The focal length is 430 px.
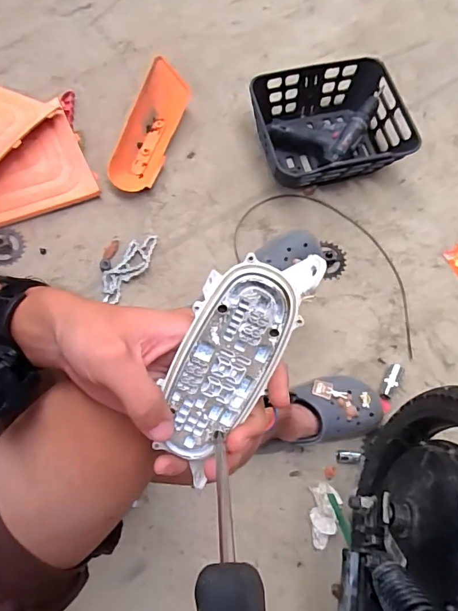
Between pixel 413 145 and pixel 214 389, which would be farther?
pixel 413 145

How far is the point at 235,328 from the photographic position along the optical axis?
23.7 centimetres

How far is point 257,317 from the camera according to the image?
0.234 meters

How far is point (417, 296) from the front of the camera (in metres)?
0.958

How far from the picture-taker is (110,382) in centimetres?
22.8

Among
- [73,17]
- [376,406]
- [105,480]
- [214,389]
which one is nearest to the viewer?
[214,389]

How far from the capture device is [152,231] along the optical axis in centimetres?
93.3

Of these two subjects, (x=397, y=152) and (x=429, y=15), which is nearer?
(x=397, y=152)

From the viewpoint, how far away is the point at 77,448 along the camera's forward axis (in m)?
0.296

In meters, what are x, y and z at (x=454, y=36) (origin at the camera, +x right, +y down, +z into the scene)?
(0.589, -0.710, 1.197)

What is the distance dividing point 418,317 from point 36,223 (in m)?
0.836

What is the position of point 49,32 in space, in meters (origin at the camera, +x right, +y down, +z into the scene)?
(-0.470, -0.711, 1.100)

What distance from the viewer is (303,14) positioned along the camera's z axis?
118.6cm

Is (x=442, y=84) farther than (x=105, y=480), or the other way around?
(x=442, y=84)

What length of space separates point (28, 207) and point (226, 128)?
49.9 cm

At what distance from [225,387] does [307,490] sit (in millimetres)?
645

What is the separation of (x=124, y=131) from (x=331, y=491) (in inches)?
34.17

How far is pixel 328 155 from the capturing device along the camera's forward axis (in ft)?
3.269

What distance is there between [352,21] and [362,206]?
22.27 inches

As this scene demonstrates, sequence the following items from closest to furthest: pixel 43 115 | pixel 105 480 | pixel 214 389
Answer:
pixel 214 389
pixel 105 480
pixel 43 115

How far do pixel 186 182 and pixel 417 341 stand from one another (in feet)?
1.976

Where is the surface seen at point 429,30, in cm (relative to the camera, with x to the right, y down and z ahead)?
(52.0, -72.3, 118.5)

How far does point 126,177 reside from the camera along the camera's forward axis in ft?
3.154
